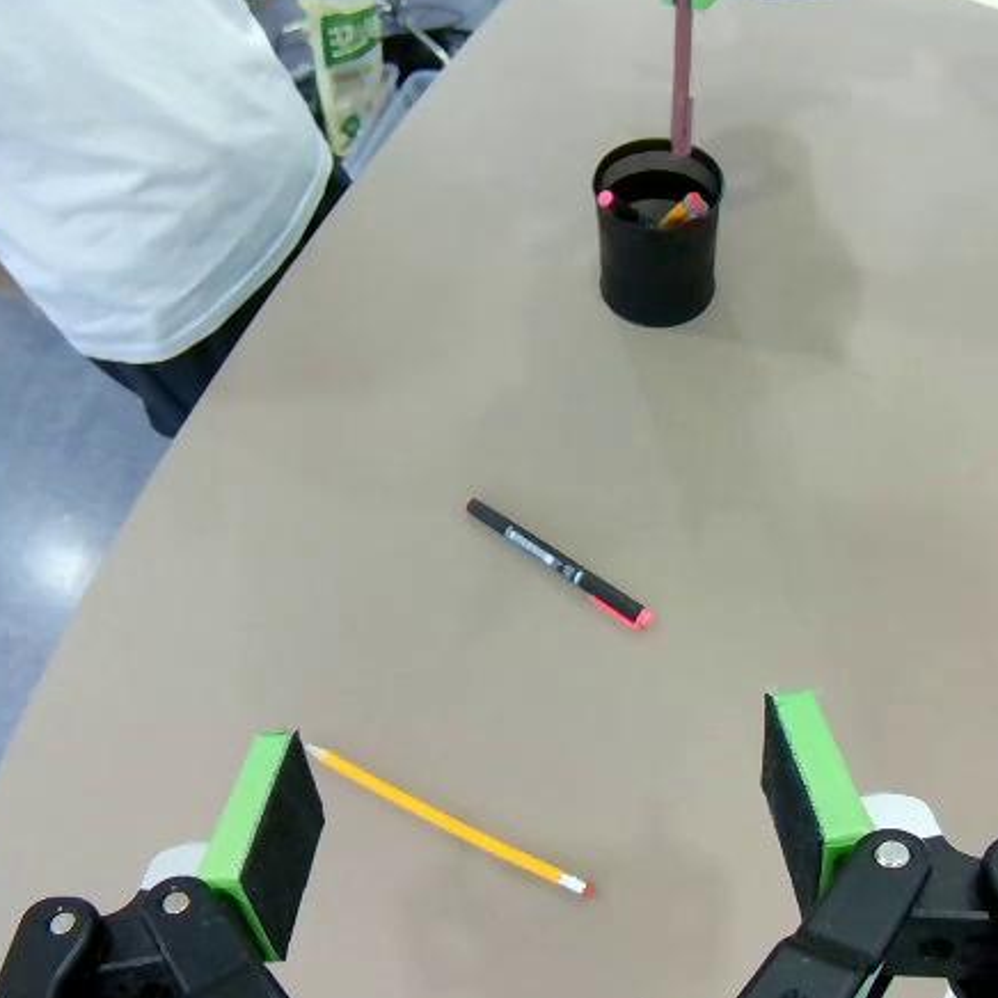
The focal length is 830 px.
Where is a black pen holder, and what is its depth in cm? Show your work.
Pixel: (655, 280)
Endpoints: (600, 233), (715, 233)
Size in pixels = 715 − 600 = 115 px
Actual size ≈ 7.2 cm
Distance from the camera = focal length × actual size / size in pixels = 830 × 7.2 / 115 = 52.0 cm
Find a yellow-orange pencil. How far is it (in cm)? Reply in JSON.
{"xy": [555, 875], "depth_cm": 41.5}
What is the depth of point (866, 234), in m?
0.575
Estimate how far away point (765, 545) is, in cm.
48.6
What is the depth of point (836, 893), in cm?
8.4
